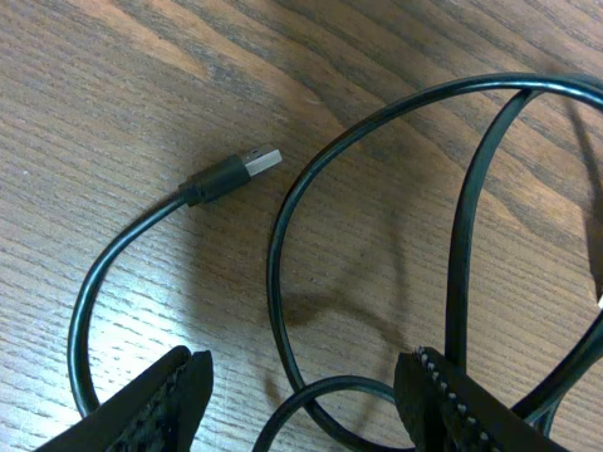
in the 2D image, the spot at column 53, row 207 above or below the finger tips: Above.
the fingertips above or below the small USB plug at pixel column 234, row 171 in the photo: Below.
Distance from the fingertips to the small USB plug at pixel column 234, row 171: 7.4 cm.
